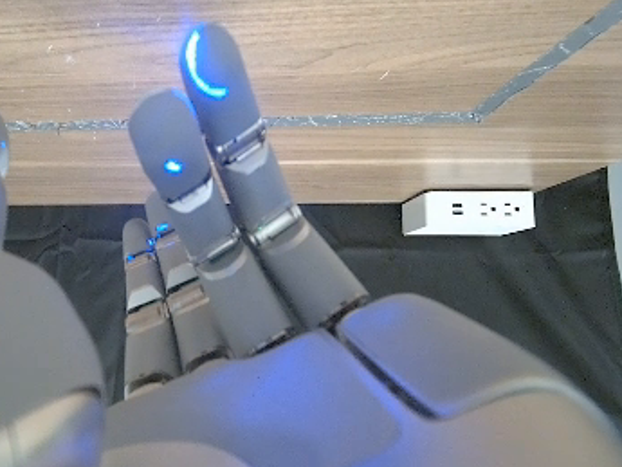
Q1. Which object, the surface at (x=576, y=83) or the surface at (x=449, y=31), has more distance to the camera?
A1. The surface at (x=576, y=83).

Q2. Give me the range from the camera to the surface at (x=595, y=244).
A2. 64.0 centimetres.

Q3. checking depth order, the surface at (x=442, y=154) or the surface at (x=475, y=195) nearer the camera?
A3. The surface at (x=442, y=154).

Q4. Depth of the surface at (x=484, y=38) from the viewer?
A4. 28.1 centimetres.

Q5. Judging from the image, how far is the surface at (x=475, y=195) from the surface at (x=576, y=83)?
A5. 24.9 centimetres.

